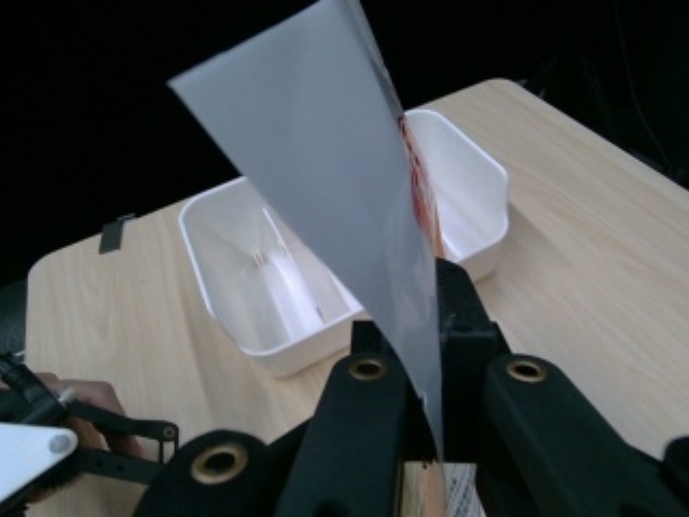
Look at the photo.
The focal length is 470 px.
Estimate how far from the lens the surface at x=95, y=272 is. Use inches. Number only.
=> 19.2
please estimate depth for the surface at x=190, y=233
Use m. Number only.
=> 0.366
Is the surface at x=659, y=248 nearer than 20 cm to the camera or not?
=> no
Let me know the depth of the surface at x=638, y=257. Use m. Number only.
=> 0.377
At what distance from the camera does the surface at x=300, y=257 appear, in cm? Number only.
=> 44.0
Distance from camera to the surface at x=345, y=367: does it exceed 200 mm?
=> no
